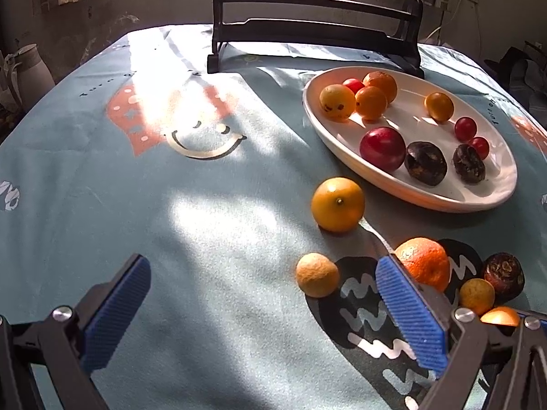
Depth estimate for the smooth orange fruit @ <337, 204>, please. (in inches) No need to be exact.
Close to 7 in.
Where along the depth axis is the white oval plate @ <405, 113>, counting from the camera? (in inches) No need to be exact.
Roughly 13 in.
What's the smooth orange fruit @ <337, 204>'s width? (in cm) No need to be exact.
Around 4 cm across.
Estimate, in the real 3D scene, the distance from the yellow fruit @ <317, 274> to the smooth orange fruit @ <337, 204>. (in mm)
approx 47 mm
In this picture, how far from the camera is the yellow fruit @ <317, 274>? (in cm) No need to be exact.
15 cm or so.
